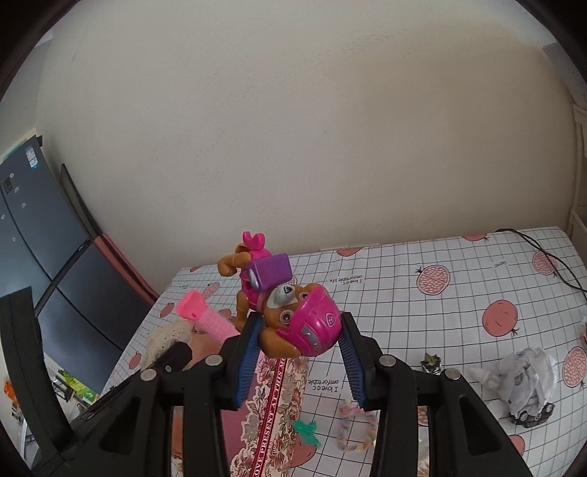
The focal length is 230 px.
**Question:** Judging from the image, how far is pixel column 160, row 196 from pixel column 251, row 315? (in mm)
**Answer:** 820 millimetres

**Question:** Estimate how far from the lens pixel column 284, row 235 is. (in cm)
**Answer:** 64 centimetres

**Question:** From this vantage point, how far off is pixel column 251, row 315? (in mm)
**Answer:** 109 millimetres

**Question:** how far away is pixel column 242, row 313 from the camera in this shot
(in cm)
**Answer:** 13 centimetres

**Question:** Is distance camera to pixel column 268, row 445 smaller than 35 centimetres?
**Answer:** yes

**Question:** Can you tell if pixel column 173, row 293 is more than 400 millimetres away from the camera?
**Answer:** yes

